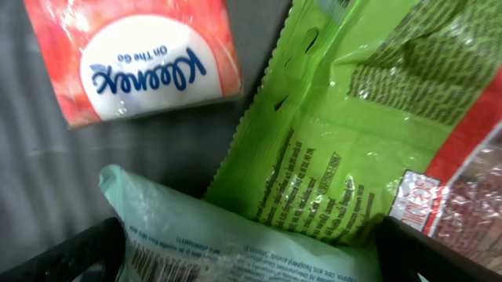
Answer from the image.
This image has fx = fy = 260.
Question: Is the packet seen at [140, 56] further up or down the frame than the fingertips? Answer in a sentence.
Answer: In the frame, the packet seen at [140, 56] appears further up.

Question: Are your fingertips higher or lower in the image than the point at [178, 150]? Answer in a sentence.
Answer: In the image, the fingertips appear lower than the point at [178, 150].

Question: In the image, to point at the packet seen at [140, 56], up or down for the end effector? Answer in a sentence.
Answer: For the fingers to point right at the packet seen at [140, 56], the wrist-cam view says move up.

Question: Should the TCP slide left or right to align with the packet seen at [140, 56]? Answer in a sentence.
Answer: In the photo, the packet seen at [140, 56] is found to the left of the gripper.

